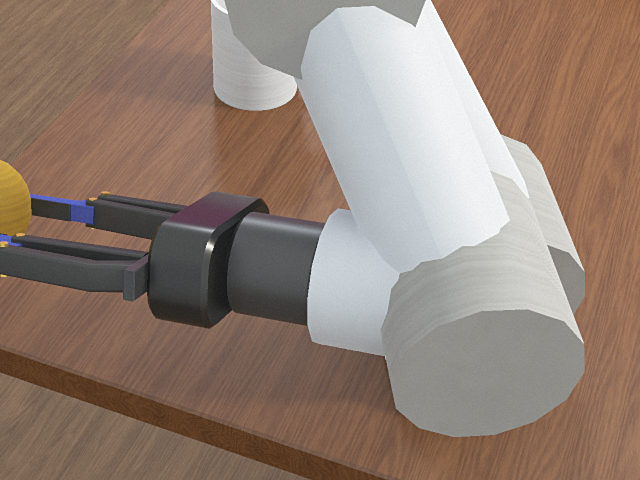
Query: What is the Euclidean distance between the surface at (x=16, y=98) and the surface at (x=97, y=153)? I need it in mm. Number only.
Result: 1159
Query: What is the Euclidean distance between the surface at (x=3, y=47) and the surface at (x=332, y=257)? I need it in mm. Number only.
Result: 1700
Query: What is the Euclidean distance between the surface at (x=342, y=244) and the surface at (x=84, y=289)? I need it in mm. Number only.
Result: 126
